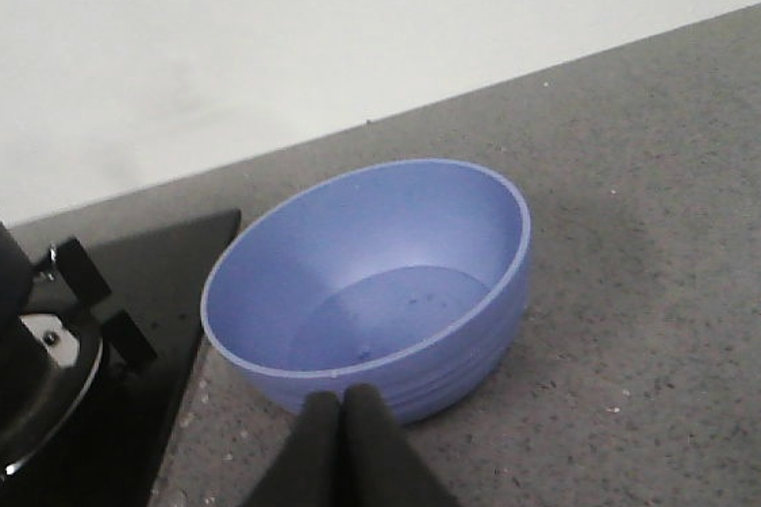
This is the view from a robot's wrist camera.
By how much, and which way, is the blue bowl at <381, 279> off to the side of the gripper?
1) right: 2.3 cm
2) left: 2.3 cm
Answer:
1
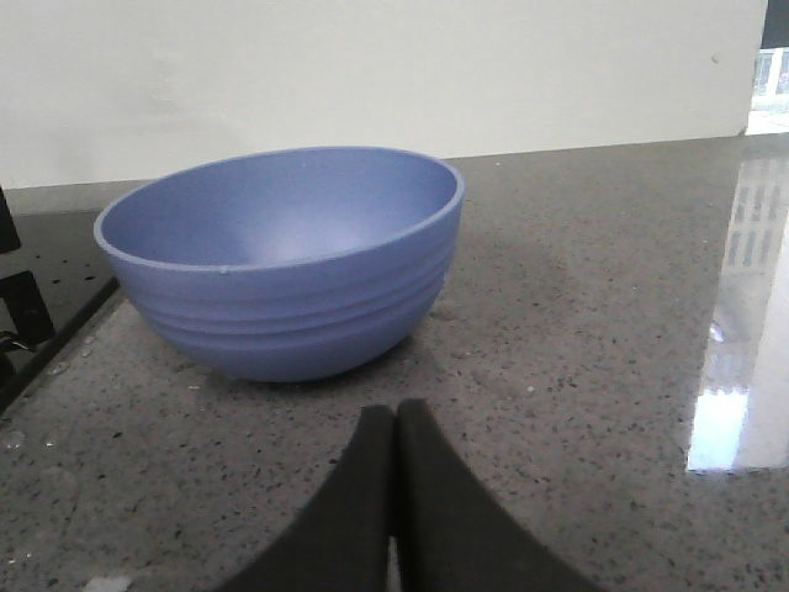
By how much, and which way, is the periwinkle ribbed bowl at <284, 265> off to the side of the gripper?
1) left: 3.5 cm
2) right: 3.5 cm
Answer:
1
